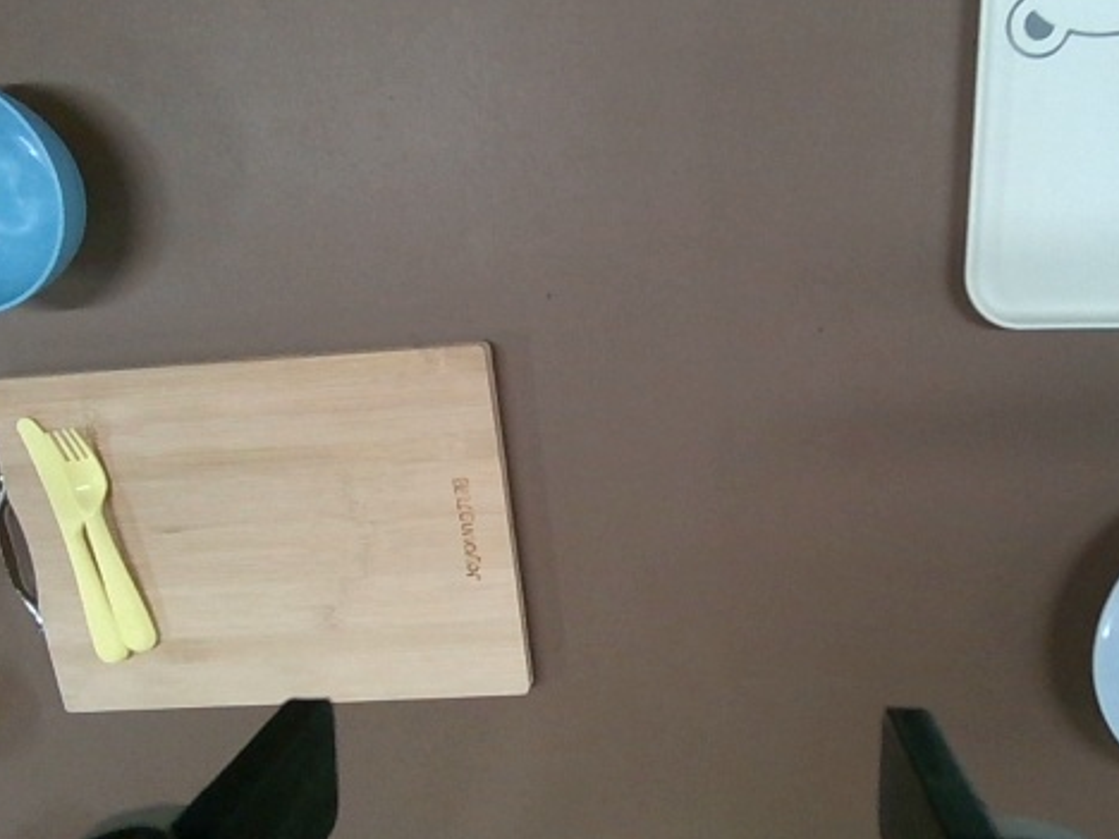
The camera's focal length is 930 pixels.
The physical width of the cutting board at (312, 507) comes out to 325 mm.
Measured from the camera, the cutting board at (312, 507) is 596 mm away.
